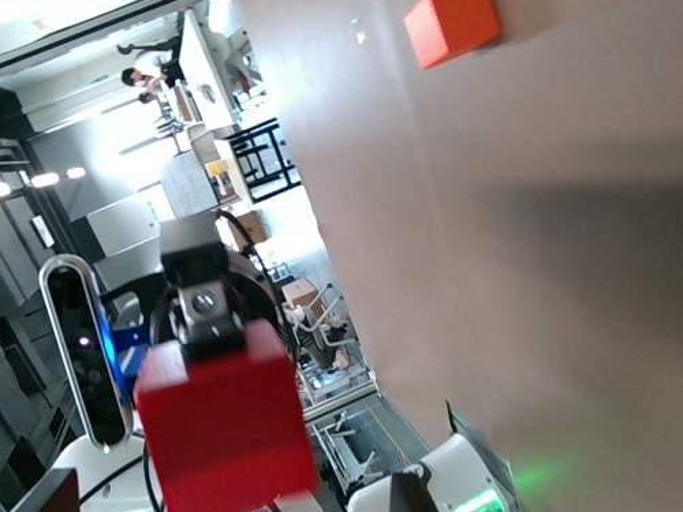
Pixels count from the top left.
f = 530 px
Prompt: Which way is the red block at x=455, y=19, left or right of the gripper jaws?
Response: Confirmed: right.

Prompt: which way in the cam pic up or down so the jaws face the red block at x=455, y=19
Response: In the picture, up.

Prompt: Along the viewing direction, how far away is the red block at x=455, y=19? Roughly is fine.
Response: Estimated at 410 mm.

